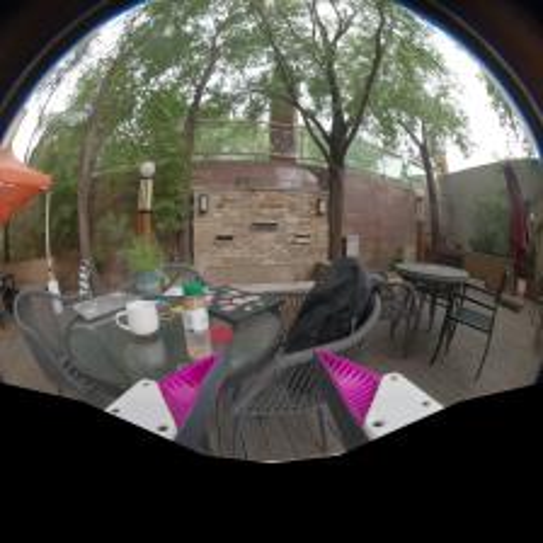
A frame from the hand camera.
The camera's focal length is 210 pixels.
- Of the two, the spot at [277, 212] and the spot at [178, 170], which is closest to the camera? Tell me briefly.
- The spot at [178, 170], I think.
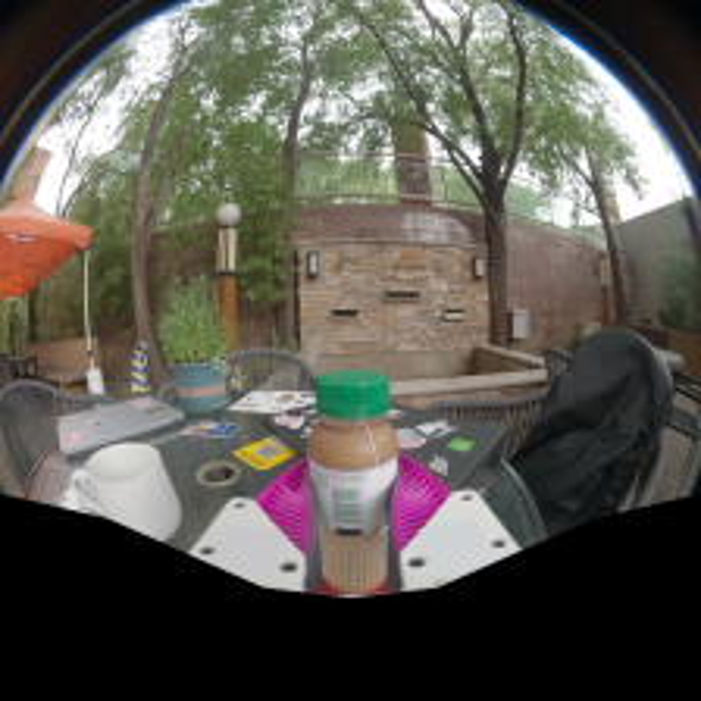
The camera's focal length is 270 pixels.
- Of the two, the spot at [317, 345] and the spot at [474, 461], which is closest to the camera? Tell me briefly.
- The spot at [474, 461], I think.
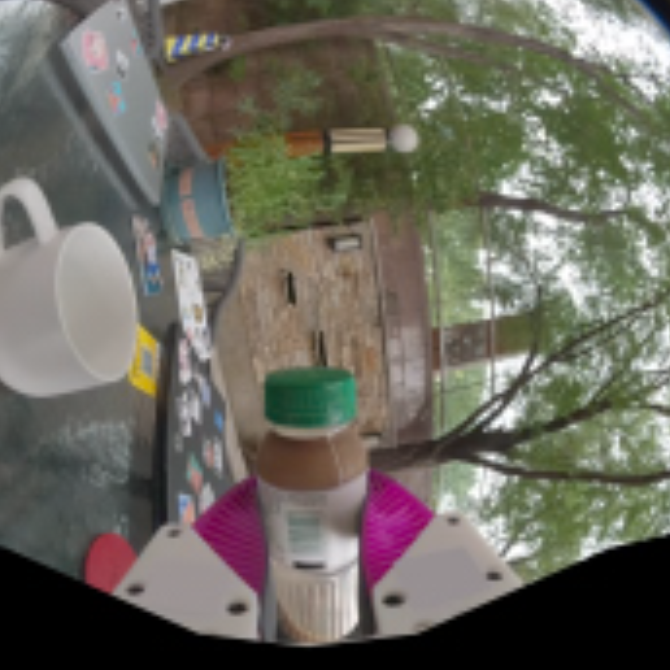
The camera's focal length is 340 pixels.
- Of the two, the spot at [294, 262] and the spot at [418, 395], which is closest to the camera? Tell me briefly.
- The spot at [294, 262], I think.
